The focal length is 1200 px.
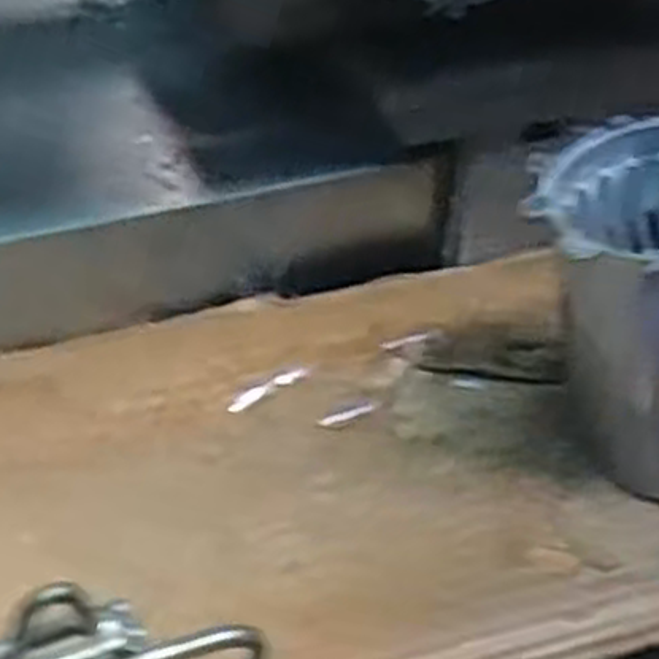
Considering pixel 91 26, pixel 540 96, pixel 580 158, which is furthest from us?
pixel 91 26

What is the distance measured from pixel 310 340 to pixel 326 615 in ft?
0.456

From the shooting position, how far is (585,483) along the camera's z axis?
45.3cm

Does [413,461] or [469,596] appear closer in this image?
[469,596]

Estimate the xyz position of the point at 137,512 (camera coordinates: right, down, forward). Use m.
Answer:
(-0.070, 0.066, 0.447)

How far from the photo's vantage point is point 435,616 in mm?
406

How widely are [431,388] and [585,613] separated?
0.384 ft

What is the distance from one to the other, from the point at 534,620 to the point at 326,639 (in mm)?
69

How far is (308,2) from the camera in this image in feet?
1.616

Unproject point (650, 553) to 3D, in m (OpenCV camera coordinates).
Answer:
(0.113, 0.078, 0.430)

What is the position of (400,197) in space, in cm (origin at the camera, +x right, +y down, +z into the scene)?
(3.2, -5.9, 53.4)

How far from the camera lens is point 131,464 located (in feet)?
1.520

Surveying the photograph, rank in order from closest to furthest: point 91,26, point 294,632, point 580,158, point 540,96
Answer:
point 294,632 → point 580,158 → point 540,96 → point 91,26

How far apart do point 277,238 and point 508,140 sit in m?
0.110

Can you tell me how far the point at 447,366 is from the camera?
501mm

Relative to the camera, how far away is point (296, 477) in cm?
45.9

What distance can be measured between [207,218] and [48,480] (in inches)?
4.97

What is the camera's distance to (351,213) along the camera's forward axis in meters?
0.532

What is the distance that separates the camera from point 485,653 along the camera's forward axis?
399 millimetres

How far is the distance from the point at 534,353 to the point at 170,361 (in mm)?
152

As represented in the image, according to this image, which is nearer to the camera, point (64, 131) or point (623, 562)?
point (623, 562)

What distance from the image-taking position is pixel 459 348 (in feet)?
1.672

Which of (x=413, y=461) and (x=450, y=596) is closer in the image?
(x=450, y=596)
